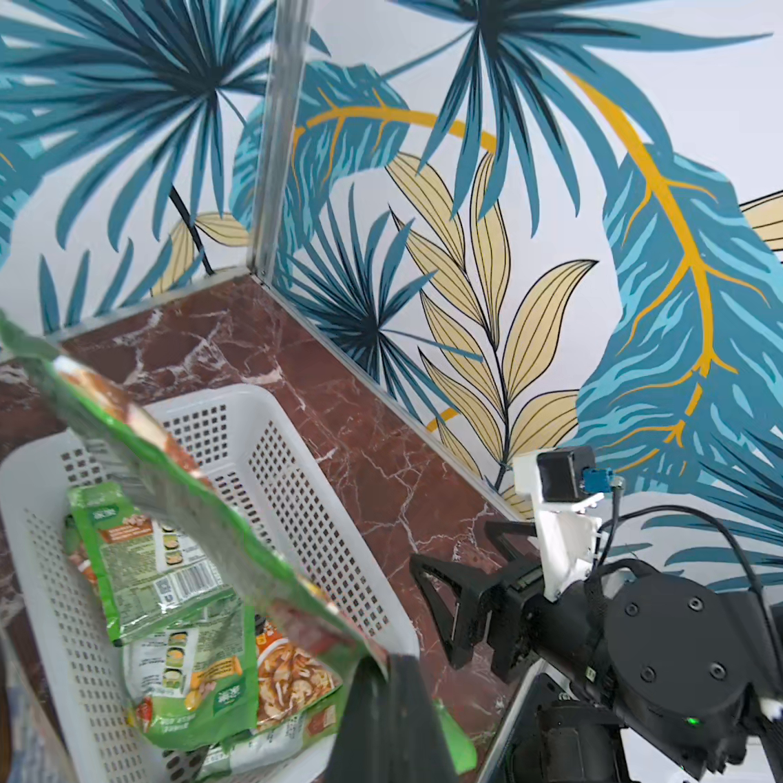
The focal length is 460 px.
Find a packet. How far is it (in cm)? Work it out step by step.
Position in the image: (191, 678)
Endpoints: (186, 626), (205, 745)
Size in pixels = sqrt((205 - 186)**2 + (745 - 626)**2) = 121 px
Real size ~ 10.3 cm
Depth = focal length * real size / size in pixels = 460 * 10.3 / 121 = 39.2 cm
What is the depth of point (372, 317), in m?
0.780
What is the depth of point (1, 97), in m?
0.450
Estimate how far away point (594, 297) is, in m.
0.547
